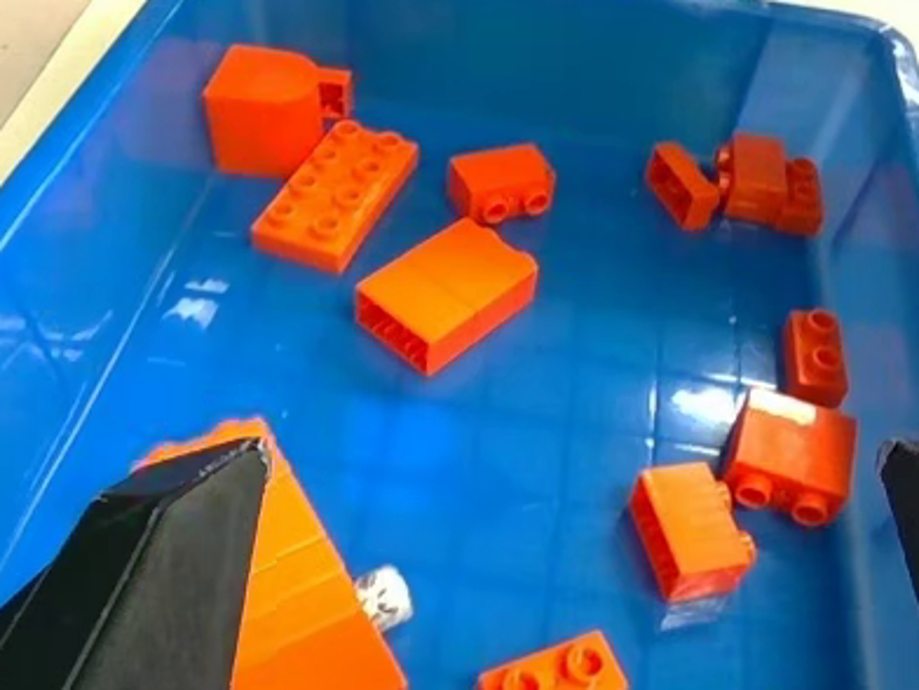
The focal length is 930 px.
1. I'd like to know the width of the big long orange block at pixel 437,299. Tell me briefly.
Somewhere near 1.2 inches.
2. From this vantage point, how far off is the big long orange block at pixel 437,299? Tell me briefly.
Estimated at 9.7 inches.
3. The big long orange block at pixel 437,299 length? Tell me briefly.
It comes to about 1.8 inches.
